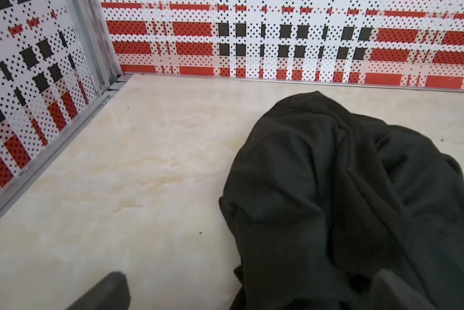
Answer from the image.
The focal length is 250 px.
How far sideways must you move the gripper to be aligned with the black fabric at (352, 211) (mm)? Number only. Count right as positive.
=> 62
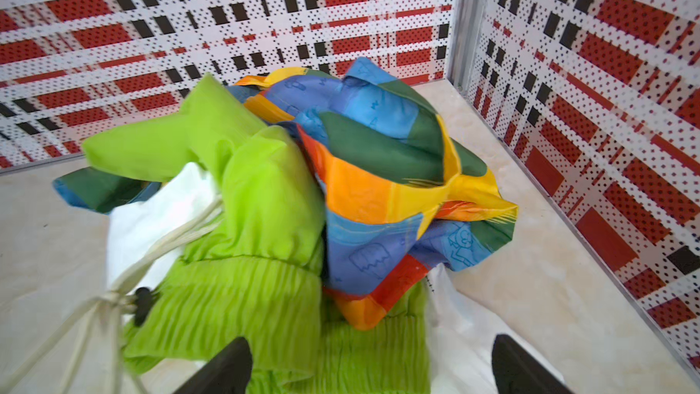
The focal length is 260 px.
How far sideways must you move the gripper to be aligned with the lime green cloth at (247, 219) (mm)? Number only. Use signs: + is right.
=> -70
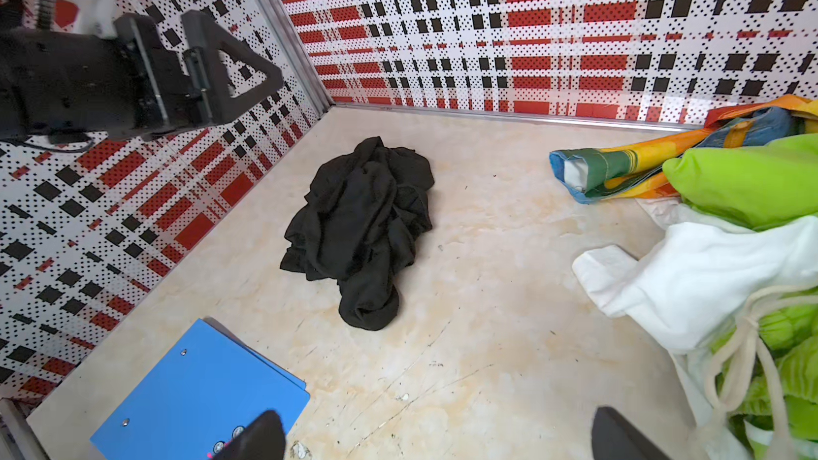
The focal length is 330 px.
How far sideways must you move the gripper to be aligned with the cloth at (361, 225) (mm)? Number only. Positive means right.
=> -97
